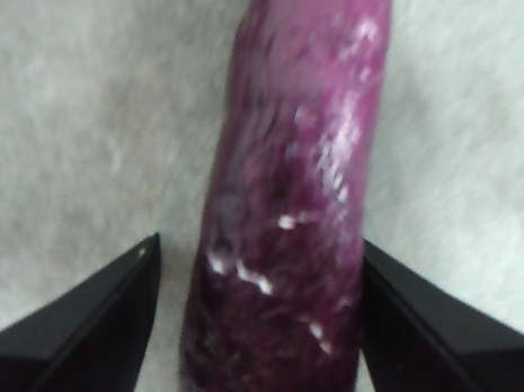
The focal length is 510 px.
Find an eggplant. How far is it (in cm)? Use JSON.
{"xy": [300, 159], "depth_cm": 9.9}
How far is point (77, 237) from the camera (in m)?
0.143
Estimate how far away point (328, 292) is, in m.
0.099
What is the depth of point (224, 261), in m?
0.101
